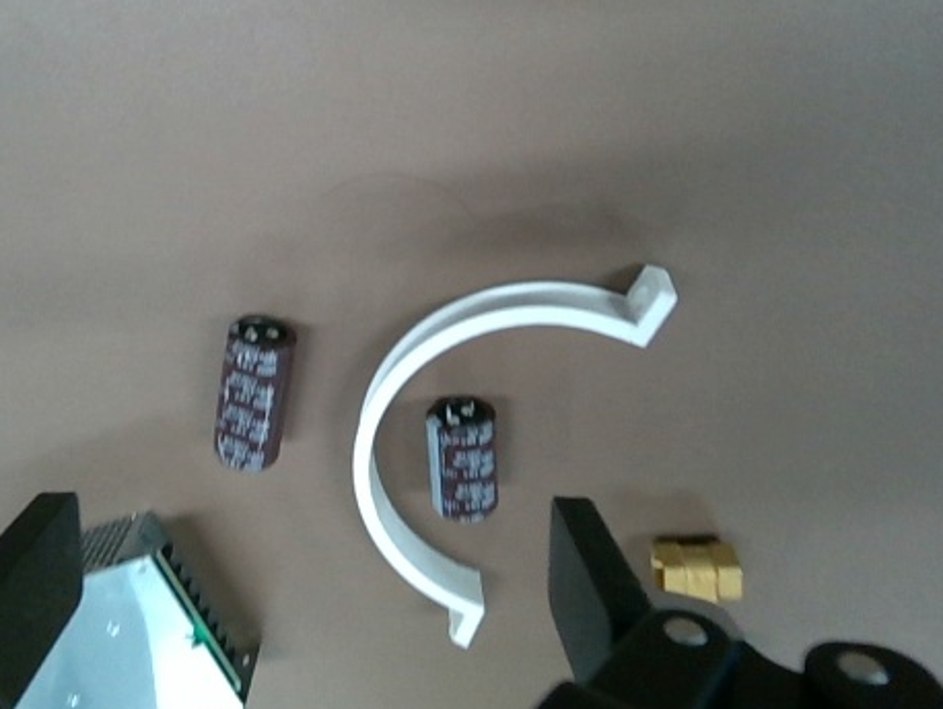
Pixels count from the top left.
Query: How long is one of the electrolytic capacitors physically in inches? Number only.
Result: 2.7
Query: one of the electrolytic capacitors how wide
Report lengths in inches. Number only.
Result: 1.1
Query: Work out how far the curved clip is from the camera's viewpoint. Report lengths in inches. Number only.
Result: 12.9
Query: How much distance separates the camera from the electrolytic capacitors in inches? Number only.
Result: 13.1
